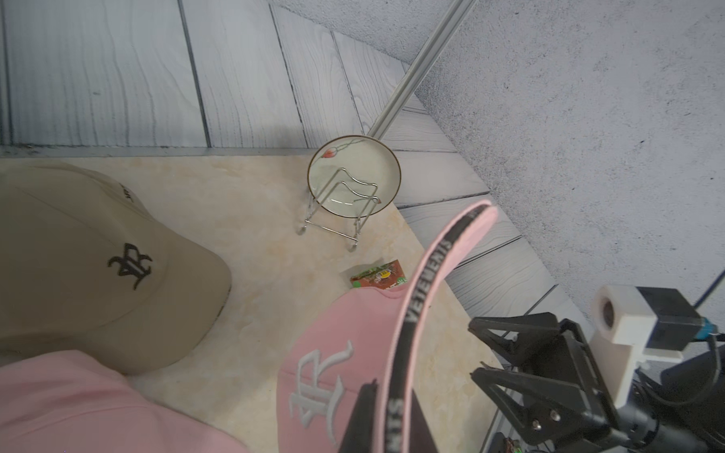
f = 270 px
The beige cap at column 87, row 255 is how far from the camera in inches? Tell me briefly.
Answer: The beige cap at column 87, row 255 sits about 10.6 inches away.
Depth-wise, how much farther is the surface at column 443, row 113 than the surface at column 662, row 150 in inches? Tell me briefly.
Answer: It's 9.5 inches farther away.
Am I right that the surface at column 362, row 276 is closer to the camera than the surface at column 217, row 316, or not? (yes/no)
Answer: no
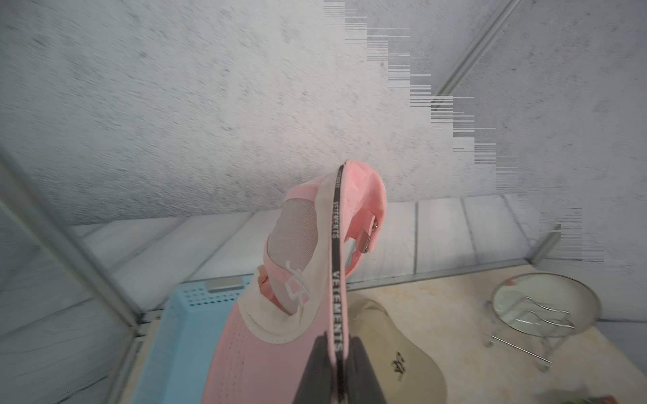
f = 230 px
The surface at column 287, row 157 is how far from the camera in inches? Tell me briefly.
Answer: The surface at column 287, row 157 sits about 18.7 inches away.
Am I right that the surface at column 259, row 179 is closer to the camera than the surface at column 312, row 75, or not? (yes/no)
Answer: no
